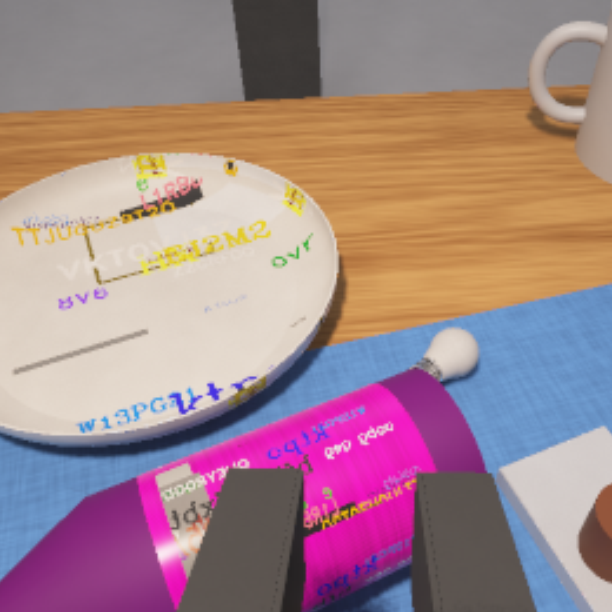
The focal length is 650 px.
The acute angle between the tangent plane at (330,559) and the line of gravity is 30 degrees.
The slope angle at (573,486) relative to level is 0 degrees.
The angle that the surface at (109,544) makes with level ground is 3 degrees.
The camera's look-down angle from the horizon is 45 degrees.
